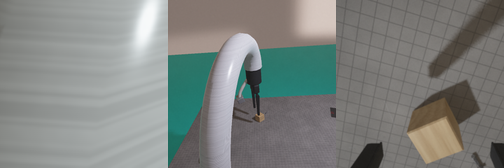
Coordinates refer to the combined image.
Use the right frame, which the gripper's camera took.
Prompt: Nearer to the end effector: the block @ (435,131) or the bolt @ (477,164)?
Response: the block

